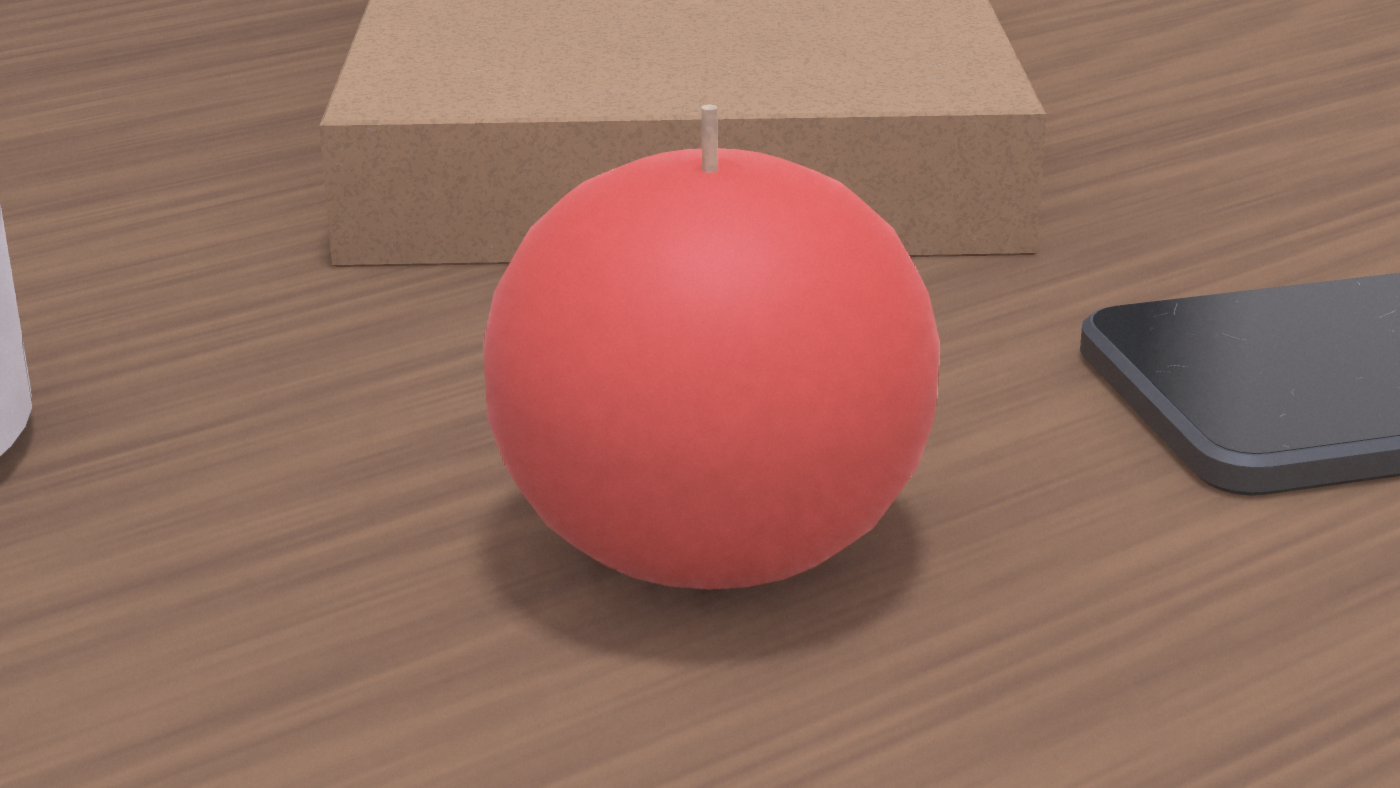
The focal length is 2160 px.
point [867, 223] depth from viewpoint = 33.5cm
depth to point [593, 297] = 32.1cm
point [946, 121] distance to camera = 46.3cm
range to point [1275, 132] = 54.8cm
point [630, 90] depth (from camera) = 47.7cm
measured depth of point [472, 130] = 46.1cm
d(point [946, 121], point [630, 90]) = 7.0cm
